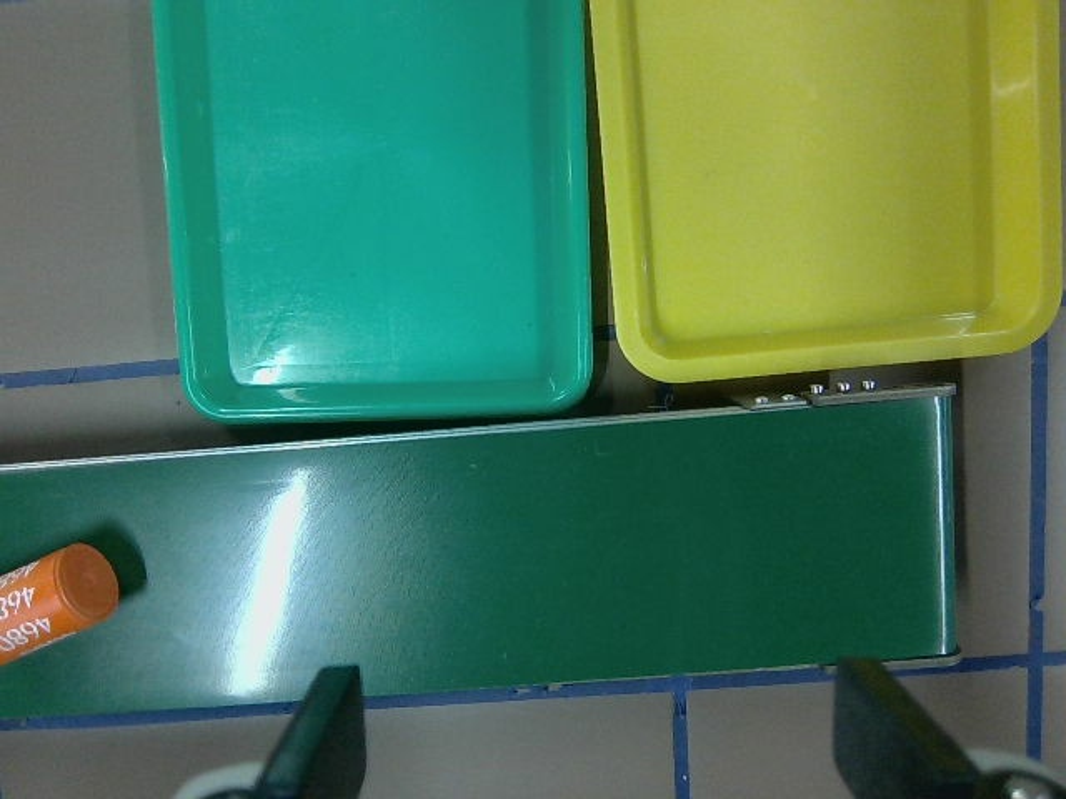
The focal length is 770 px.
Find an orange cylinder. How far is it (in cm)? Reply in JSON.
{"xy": [64, 591], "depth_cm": 42.0}
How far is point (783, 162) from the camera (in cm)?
47.5
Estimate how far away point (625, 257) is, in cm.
45.9
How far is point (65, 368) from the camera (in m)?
0.504
